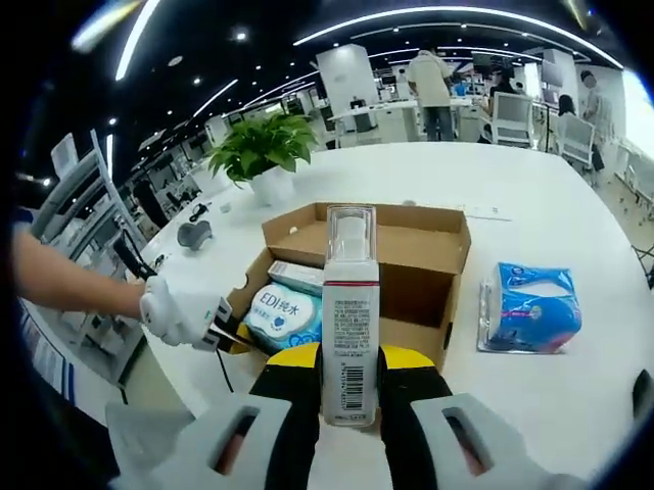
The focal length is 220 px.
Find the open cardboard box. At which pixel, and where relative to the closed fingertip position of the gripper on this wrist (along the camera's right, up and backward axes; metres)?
[429, 255], offset (0.098, 0.048, -0.130)

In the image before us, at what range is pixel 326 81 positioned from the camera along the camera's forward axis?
13.406 feet

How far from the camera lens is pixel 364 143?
138.72 inches

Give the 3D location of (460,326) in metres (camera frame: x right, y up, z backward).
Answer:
(0.157, -0.102, -0.246)

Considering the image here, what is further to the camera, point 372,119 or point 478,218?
point 372,119

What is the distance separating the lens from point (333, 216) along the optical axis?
0.111 meters

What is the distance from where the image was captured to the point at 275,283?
0.337m

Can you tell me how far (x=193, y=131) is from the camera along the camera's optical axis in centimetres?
448.0

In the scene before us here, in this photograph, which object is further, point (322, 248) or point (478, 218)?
point (478, 218)

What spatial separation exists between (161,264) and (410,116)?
3.194 m

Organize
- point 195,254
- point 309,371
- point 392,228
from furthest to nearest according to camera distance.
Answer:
point 195,254, point 392,228, point 309,371

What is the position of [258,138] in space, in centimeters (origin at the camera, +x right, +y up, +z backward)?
(-25.8, 33.9, -55.3)

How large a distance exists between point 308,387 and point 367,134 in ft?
14.112

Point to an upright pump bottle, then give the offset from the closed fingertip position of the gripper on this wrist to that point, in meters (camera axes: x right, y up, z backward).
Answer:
(349, 327), offset (-0.008, 0.020, 0.032)

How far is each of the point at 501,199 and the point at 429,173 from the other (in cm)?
24.5

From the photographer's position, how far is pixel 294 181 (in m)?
0.839

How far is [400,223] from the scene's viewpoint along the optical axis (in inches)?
14.55

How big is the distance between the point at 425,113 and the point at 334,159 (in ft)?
6.795

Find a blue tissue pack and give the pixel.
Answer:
(531,305)

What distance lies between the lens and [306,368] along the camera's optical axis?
0.078 m
